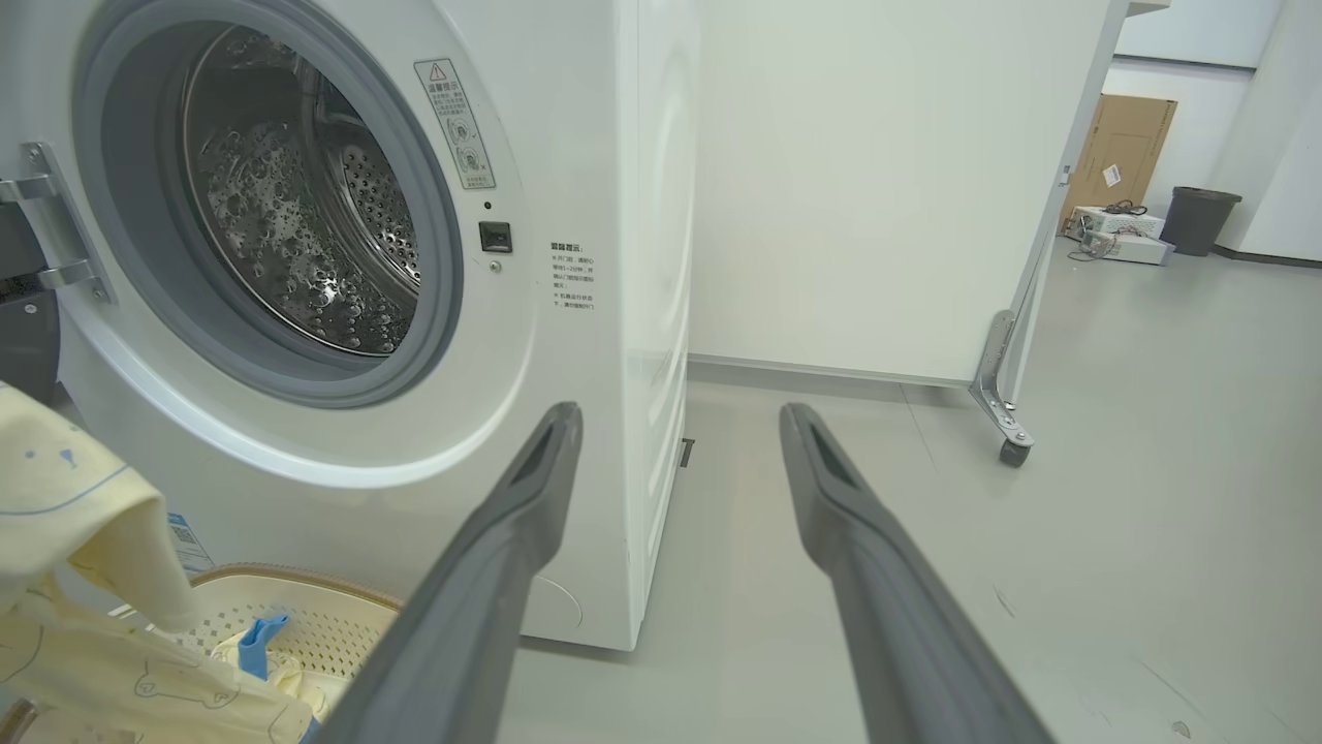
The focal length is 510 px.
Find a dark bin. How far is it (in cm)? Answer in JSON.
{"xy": [1199, 216], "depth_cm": 207.7}
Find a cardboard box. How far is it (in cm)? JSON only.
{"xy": [1116, 155], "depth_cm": 223.9}
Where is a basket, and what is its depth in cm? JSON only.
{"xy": [340, 621], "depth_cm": 48.7}
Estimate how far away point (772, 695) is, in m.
0.530
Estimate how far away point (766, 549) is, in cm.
70.9
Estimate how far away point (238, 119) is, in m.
0.536
